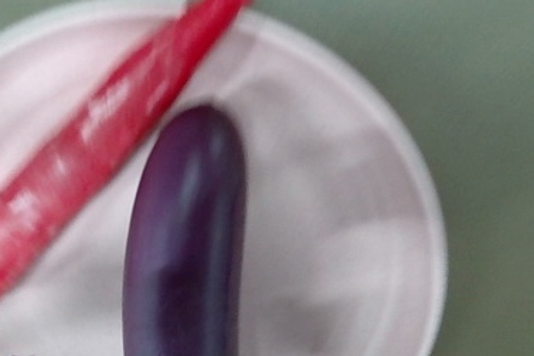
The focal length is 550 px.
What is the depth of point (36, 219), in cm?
18.6
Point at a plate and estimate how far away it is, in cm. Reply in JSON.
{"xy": [347, 186], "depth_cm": 19.6}
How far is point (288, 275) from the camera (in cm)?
21.0
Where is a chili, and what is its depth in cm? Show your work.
Position in the image: (84, 158)
Opposite edges: (55, 130), (107, 182)
Span in the image = √((107 - 55)² + (182 - 130)²) = 74 px
Actual span ≈ 2.4 cm
Distance from the camera = focal length × actual span / span in the image = 550 × 2.4 / 74 = 17.8 cm
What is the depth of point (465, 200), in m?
0.21
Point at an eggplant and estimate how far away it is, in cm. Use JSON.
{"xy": [189, 314], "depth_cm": 16.9}
